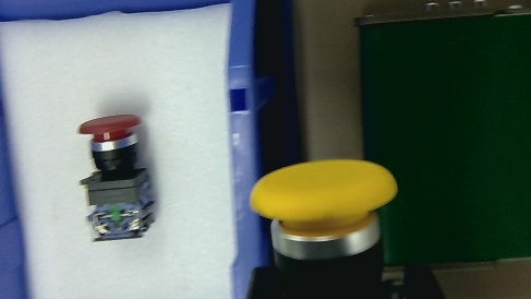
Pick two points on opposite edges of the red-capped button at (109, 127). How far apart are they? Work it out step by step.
Physical size ≈ 3.4 cm
Edges: (80, 132), (137, 124)
Size in the image = sqrt((137 - 80)^2 + (132 - 124)^2) = 58 px
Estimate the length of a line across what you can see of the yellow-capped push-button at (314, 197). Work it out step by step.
Physical size ≈ 4.0 cm
Edges: (252, 201), (394, 194)
Size in the image = sqrt((394 - 252)^2 + (201 - 194)^2) = 142 px
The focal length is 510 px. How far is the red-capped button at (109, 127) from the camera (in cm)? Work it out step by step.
Distance = focal length * physical size / size in the image = 510 * 3.4 / 58 = 29.9 cm
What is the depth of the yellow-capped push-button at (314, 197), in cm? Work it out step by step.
Distance = focal length * physical size / size in the image = 510 * 4.0 / 142 = 14.4 cm
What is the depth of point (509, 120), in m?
0.307
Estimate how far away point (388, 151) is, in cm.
31.0
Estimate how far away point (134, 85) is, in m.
0.345
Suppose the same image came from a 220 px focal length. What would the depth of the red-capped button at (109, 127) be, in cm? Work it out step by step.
Distance = focal length * physical size / size in the image = 220 * 3.4 / 58 = 12.9 cm
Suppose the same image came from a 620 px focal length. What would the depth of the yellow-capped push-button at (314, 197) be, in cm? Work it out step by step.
Distance = focal length * physical size / size in the image = 620 * 4.0 / 142 = 17.5 cm
